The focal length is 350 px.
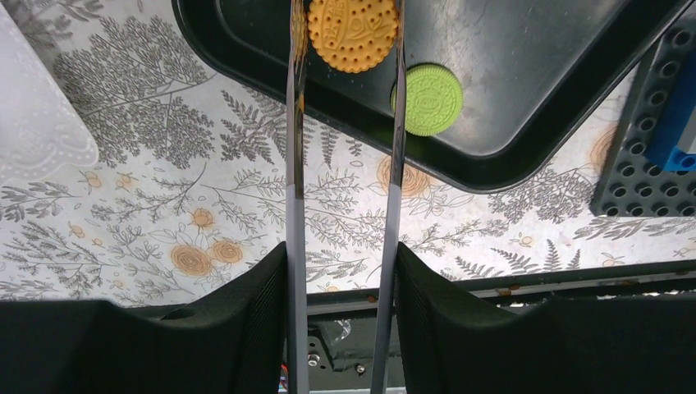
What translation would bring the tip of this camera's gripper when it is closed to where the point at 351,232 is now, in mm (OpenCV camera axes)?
(4, 8, 146)

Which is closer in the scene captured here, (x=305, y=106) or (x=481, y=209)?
(x=305, y=106)

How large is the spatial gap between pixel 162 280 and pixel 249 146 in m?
0.19

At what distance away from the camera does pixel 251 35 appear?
21.8 centimetres

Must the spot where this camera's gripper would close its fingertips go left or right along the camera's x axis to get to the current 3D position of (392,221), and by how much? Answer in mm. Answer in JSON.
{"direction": "right", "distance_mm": 18}

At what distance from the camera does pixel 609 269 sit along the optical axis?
0.29m

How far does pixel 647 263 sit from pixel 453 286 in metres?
0.29

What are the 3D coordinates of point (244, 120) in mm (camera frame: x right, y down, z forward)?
(-75, -57, 249)

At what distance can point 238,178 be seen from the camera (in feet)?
0.91

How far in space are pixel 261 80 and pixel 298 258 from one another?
0.436 feet

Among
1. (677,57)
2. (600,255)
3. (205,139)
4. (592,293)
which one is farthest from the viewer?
(592,293)

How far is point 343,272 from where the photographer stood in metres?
0.32

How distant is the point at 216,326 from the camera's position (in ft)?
0.20

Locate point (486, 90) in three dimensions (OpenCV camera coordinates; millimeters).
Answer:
(87, -70, 223)

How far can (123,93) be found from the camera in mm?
247

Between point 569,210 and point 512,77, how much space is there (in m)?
0.12

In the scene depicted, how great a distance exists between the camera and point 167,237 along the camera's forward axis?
31.7cm

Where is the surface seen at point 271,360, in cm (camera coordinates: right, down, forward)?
(-2.3, 4.7, 10.2)

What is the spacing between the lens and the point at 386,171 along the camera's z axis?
0.26 metres

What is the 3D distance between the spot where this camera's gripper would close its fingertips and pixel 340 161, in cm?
12.1

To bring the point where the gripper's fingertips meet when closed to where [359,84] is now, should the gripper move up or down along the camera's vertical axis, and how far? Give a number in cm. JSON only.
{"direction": "up", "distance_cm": 9.3}

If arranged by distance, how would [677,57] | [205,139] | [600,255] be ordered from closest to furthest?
[677,57]
[205,139]
[600,255]

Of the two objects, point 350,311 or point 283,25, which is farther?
point 350,311

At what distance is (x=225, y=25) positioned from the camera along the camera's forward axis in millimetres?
215

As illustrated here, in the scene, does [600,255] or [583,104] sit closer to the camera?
[583,104]

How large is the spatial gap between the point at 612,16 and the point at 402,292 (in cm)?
19.9

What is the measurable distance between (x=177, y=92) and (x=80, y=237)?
19.2cm
